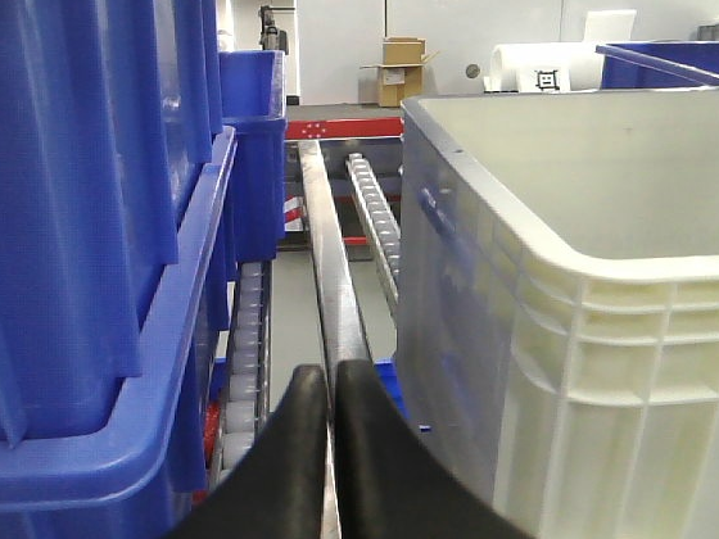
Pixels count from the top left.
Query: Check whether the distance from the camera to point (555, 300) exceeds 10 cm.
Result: yep
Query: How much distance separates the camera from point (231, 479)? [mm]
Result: 81 mm or so.
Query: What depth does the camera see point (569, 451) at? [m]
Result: That's 0.229 m.
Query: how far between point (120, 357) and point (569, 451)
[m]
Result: ~0.161 m
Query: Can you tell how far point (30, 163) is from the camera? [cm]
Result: Somewhere near 16.6 cm.
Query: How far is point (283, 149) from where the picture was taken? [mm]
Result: Looks like 682 mm.
